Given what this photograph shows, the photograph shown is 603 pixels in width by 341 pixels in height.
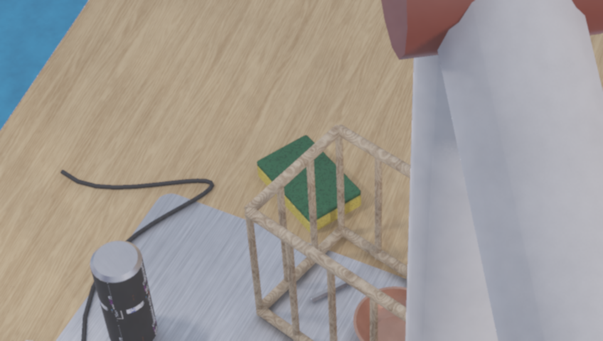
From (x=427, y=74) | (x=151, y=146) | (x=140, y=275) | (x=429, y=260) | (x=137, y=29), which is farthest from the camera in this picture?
(x=137, y=29)

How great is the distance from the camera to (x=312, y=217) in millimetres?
1425

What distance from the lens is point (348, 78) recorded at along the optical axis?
1675 mm

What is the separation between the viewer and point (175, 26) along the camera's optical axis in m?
1.751

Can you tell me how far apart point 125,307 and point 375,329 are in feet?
0.864

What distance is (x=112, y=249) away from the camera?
4.404ft

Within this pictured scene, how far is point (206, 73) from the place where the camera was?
1.691 meters

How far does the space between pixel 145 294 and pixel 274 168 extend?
0.260m

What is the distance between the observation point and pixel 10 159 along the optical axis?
5.278ft

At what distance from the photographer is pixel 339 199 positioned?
1458 millimetres

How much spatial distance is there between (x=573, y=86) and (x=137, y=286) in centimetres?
78.0

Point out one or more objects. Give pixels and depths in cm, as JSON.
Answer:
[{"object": "can", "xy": [124, 292], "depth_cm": 133.4}, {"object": "sponge", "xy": [299, 185], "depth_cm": 152.8}]

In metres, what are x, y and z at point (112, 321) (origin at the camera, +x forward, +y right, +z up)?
(1.377, -0.197, -0.158)

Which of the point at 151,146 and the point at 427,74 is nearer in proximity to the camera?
the point at 427,74

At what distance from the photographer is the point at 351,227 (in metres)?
1.518

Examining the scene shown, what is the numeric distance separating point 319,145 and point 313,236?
0.137 m

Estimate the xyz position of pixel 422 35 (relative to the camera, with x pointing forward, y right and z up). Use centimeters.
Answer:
(66.2, 6.1, 6.7)

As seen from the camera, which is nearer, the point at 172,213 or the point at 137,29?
the point at 172,213
